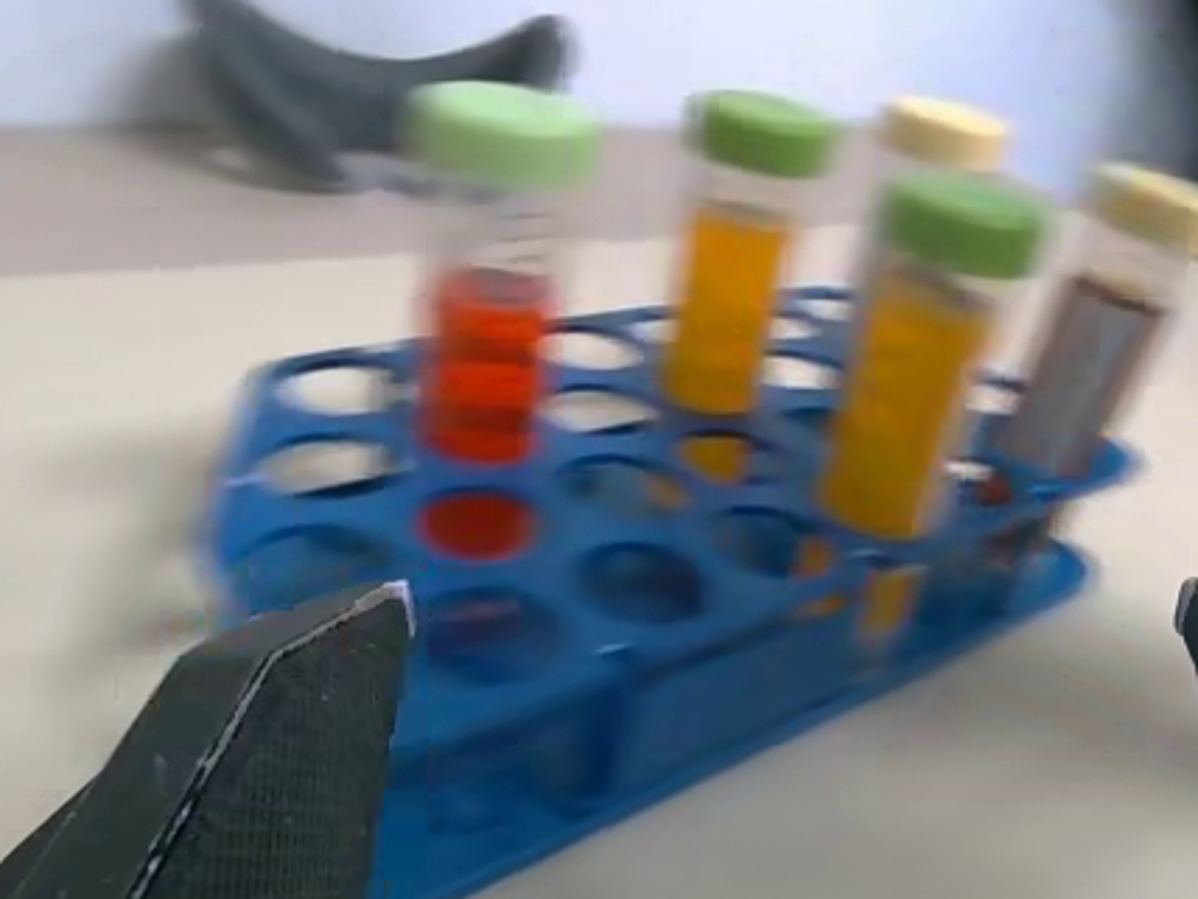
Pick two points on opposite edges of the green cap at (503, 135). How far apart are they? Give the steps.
Physical size ~ 3.6 cm
Edge pixels: (412, 124), (595, 147)
Size in the image = sqrt((595 - 412)**2 + (147 - 124)**2) = 184 px
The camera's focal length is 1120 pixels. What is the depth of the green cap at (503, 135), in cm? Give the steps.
Depth = focal length * physical size / size in the image = 1120 * 3.6 / 184 = 21.9 cm
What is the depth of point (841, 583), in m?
0.231
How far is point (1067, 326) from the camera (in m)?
0.276
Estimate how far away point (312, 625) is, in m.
0.080
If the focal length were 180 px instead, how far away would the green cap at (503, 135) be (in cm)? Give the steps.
Depth = focal length * physical size / size in the image = 180 * 3.6 / 184 = 3.5 cm
